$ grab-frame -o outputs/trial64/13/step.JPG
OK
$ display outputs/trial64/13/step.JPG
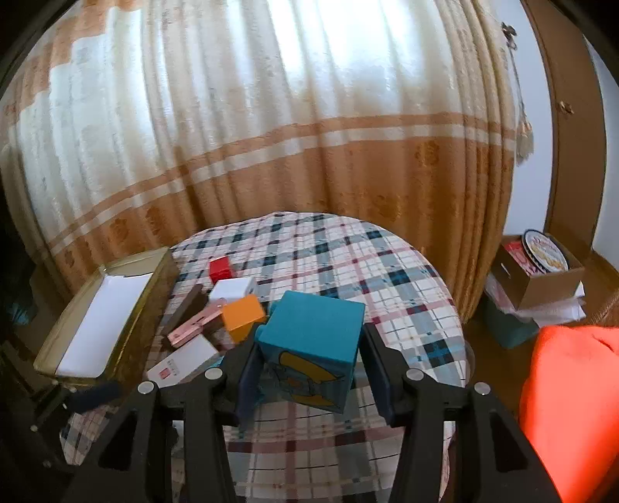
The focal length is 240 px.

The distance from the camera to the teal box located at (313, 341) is 89 millimetres.
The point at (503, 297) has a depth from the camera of 627 millimetres.
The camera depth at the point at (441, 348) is 169 millimetres.
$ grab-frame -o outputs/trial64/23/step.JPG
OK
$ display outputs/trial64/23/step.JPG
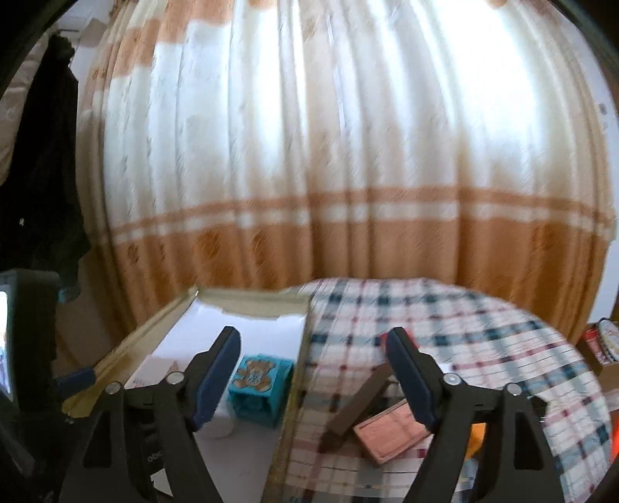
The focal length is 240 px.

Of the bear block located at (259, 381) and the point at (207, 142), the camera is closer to the bear block located at (259, 381).
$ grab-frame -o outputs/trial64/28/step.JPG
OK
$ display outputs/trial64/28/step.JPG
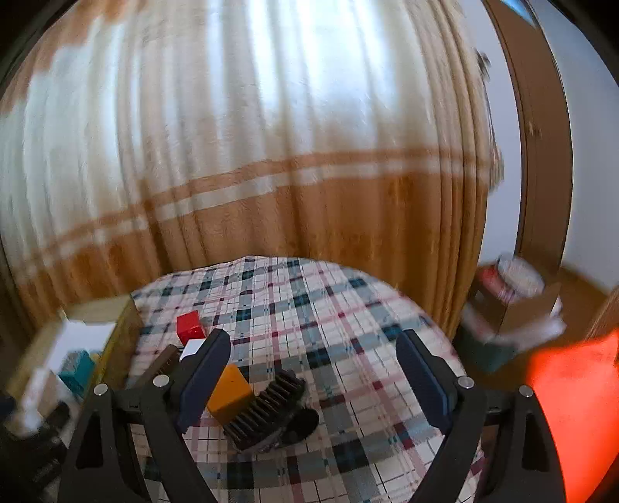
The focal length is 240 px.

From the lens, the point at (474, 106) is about 423 millimetres away.
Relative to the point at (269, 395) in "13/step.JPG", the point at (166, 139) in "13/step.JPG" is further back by 264 millimetres.
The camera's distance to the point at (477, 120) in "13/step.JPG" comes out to 405 millimetres.
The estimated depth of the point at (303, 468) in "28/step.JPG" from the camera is 122 millimetres.
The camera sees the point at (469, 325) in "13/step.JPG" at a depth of 793 millimetres.
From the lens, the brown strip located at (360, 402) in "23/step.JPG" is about 174 millimetres away.
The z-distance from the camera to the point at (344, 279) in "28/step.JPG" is 342 millimetres.
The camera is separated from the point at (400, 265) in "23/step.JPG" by 473 millimetres.
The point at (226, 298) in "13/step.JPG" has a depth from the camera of 268 millimetres.
